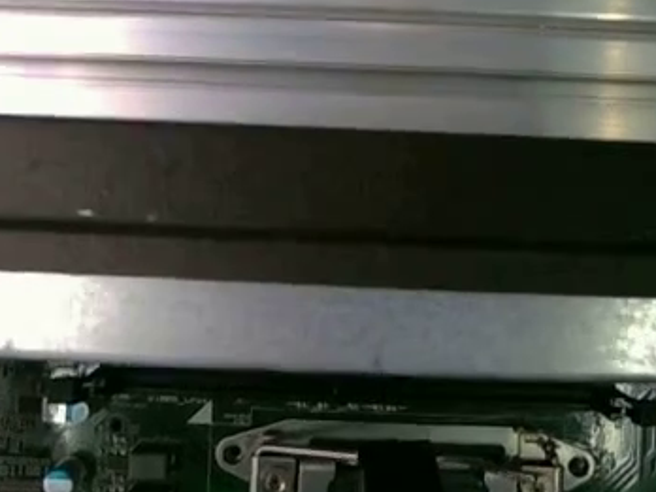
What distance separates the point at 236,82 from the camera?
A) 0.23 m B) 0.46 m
A
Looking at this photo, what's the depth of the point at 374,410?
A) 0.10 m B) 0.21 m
B
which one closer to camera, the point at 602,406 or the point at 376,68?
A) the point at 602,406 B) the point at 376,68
A
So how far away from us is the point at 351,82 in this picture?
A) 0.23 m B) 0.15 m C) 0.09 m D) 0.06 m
A
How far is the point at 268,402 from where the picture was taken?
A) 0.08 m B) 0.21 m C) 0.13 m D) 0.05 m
B
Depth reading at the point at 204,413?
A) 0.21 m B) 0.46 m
A
